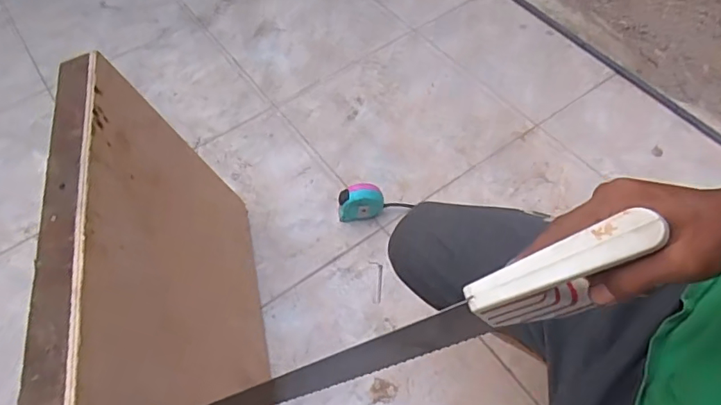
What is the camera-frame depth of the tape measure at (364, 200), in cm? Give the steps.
Edge pixels: (338, 202), (384, 202)
Actual span across the view ~ 8.5 cm
Span in the image = 384 - 338 = 46 px
Focal length ~ 500 px
Distance = focal length * actual span / span in the image = 500 * 8.5 / 46 = 92.4 cm
